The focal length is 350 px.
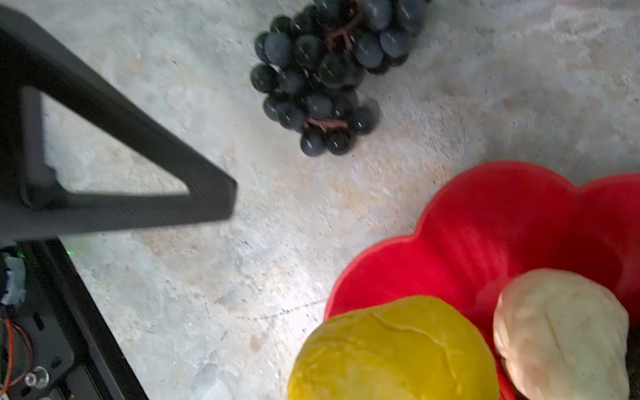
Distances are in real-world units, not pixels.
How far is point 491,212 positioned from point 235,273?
192 mm

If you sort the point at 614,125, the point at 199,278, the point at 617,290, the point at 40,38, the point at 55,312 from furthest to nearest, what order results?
the point at 55,312 → the point at 199,278 → the point at 614,125 → the point at 617,290 → the point at 40,38

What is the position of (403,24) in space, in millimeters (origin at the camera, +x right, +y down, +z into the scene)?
(50, -94, 206)

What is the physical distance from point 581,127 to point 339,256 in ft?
0.600

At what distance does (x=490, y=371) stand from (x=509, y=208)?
0.137 metres

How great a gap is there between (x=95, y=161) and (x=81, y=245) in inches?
2.62

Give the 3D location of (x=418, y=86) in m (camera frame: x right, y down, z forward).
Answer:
(0.073, -0.076, 0.251)

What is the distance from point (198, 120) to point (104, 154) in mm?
89

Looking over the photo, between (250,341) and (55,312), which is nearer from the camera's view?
(250,341)

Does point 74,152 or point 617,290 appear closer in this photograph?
point 617,290

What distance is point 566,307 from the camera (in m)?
0.139

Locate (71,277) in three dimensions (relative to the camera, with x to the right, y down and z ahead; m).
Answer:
(-0.198, 0.062, 0.336)

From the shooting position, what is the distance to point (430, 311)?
77 millimetres

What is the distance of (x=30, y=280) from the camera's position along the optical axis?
33.4 centimetres

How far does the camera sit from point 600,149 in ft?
0.654

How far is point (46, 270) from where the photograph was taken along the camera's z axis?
13.40 inches

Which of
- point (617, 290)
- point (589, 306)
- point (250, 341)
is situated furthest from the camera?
point (250, 341)

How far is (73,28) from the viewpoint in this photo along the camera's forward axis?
376mm

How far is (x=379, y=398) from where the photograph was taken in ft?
0.217

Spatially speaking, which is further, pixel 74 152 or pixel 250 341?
pixel 74 152

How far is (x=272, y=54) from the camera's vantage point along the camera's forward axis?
23.5 cm

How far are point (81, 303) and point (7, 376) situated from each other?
6.8 cm

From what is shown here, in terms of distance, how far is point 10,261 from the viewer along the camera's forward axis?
333 mm
